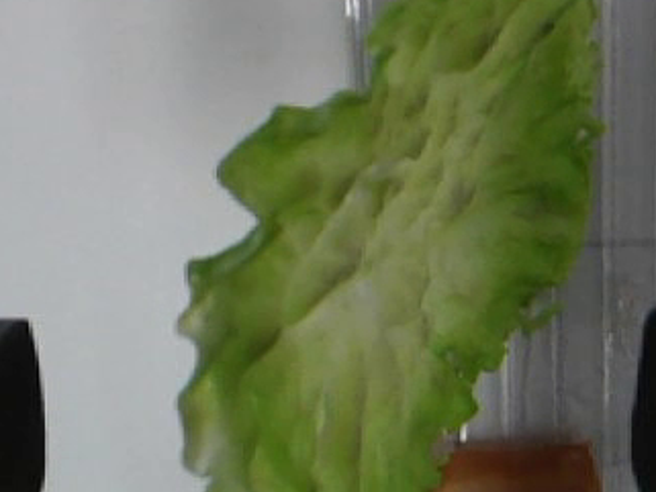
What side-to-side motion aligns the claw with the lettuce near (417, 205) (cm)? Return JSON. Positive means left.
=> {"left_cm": -1.4}
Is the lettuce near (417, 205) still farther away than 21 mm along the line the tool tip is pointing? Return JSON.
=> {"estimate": true}
